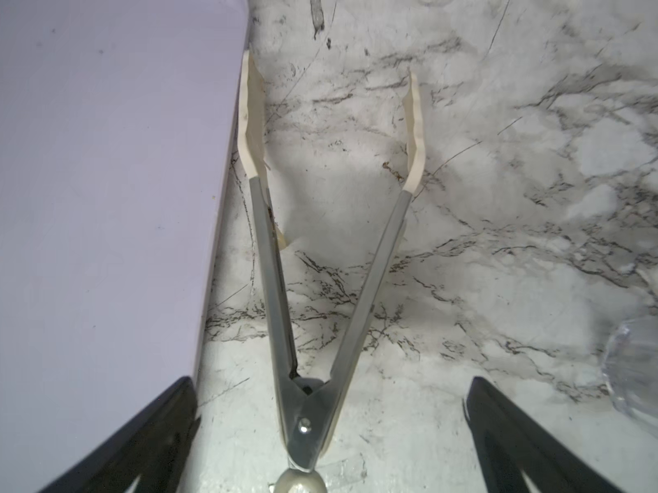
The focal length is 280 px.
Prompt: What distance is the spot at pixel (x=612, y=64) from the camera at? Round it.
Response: Estimated at 20 cm.

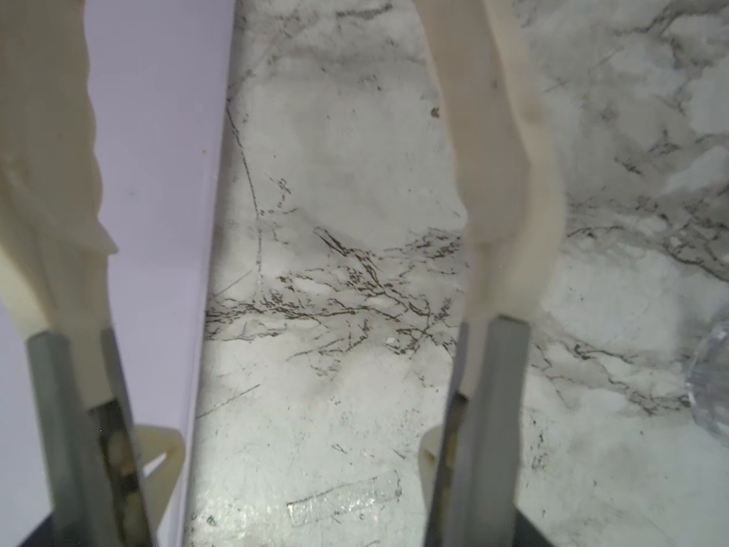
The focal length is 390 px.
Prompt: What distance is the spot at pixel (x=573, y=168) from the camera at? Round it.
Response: Estimated at 23 cm.

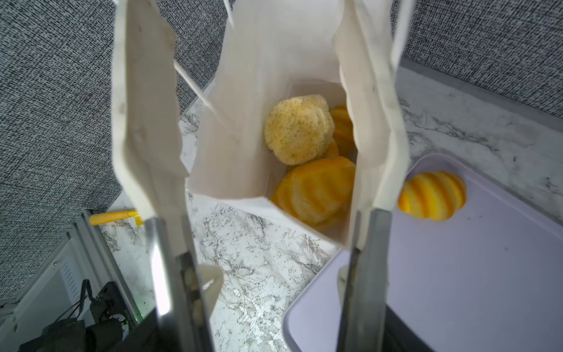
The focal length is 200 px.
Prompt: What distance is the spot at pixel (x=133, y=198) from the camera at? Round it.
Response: Estimated at 6 cm.

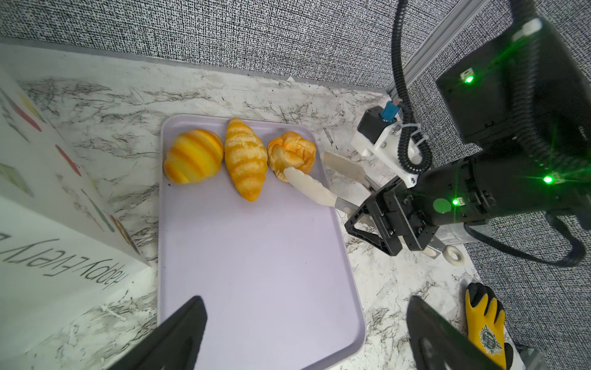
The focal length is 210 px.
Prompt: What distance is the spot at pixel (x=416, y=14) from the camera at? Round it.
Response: Estimated at 49 cm.

